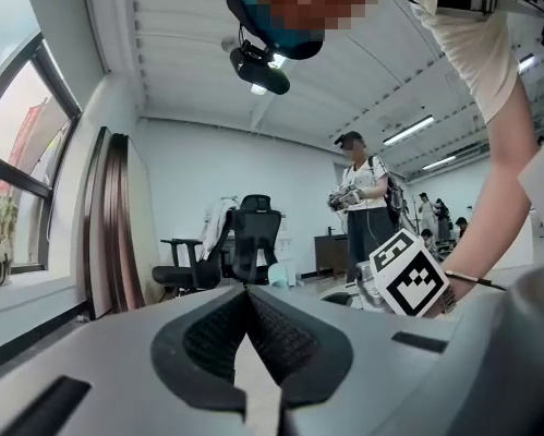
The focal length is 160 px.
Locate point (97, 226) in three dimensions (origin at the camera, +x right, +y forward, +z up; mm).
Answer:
(-1565, 1005, -103)

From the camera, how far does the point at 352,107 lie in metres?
2.744

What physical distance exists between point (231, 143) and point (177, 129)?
103.4 cm

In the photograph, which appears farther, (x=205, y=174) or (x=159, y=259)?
(x=205, y=174)

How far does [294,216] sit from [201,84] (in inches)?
109.45

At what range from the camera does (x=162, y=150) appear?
2.209 metres

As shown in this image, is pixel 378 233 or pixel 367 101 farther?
pixel 367 101

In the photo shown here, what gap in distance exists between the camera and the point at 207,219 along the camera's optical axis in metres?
1.736

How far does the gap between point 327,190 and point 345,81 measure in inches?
85.69

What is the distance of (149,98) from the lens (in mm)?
1901

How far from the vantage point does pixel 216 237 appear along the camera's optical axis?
152.4 centimetres

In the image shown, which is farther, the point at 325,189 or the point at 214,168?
the point at 325,189

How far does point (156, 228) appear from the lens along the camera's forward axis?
6.640 feet

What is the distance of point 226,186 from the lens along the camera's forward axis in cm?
261.4

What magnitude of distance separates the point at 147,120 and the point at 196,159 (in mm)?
1233

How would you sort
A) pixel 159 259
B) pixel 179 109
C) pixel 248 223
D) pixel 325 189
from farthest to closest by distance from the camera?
pixel 325 189, pixel 179 109, pixel 159 259, pixel 248 223

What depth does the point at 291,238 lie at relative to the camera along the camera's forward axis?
9.451ft

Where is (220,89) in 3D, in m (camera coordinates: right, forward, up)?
(-0.764, 2.117, 2.066)

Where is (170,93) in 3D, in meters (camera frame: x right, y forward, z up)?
(-1.587, 1.927, 2.043)

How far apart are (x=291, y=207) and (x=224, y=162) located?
4.867 feet

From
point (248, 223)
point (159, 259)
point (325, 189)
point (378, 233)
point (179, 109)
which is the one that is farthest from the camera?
point (325, 189)

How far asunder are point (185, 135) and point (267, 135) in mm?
1628

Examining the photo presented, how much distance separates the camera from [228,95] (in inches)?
88.97
